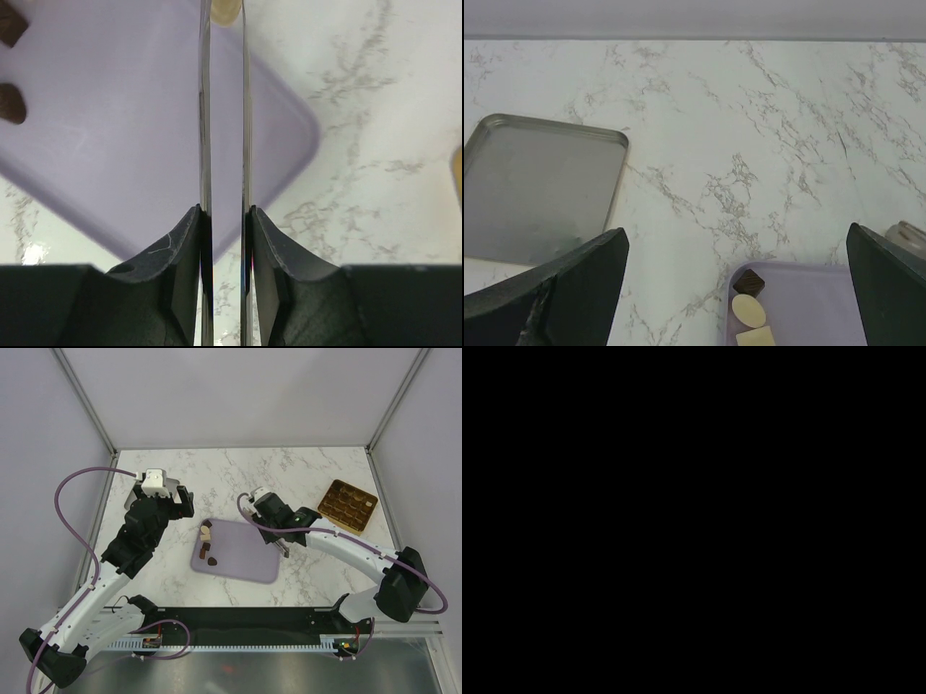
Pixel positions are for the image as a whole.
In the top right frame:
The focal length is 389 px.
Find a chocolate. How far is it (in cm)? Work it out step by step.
Location: (756, 340)
Endpoints: (738, 345), (772, 336)
Size in pixels = sqrt((772 - 738)**2 + (345 - 336)**2) = 35 px
Actual size ~ 3.4 cm
Distance from the camera = focal length * actual size / size in pixels = 389 * 3.4 / 35 = 37.8 cm
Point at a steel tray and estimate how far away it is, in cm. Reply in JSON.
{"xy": [521, 188], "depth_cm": 45.2}
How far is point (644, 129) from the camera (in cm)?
51.4
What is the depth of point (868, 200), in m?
0.505
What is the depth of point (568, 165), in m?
0.474
